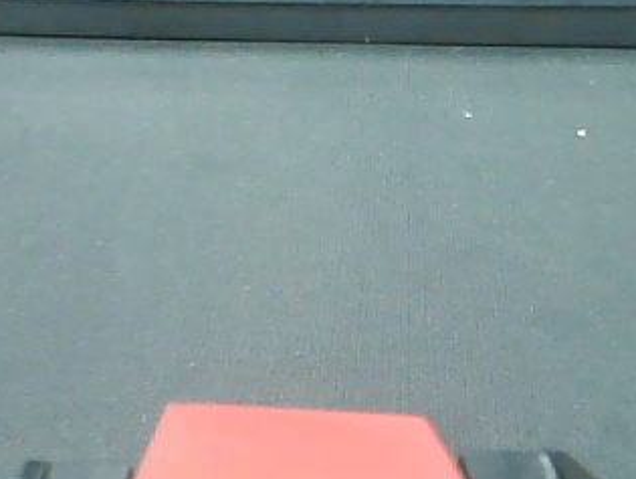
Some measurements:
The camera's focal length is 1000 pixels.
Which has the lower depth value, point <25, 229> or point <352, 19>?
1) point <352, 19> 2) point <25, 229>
2
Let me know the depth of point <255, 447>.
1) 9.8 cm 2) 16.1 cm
1
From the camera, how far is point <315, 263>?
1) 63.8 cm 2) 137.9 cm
1
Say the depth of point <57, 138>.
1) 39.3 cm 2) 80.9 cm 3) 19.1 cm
2
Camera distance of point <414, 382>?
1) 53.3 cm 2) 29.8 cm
1
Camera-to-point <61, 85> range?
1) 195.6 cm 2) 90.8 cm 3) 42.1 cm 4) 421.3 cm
2
